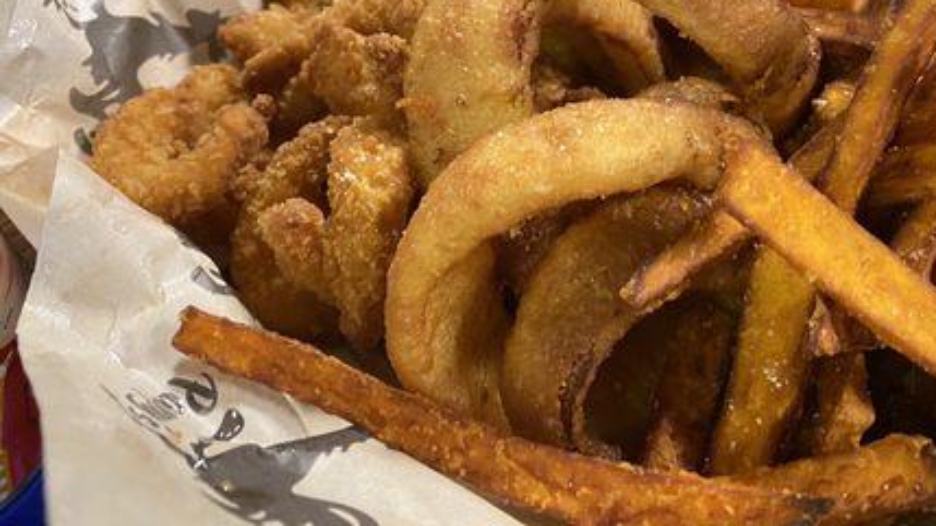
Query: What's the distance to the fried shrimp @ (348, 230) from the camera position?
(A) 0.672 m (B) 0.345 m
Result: (B) 0.345 m
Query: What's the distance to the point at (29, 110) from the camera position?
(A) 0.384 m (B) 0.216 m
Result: (A) 0.384 m
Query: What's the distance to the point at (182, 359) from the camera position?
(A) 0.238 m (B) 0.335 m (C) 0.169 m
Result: (B) 0.335 m
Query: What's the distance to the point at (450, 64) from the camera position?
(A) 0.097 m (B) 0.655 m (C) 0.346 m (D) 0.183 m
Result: (C) 0.346 m
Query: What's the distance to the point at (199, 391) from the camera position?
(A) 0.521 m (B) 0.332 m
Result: (B) 0.332 m
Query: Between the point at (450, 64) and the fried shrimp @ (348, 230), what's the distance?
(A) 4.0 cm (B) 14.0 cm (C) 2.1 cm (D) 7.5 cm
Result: (A) 4.0 cm
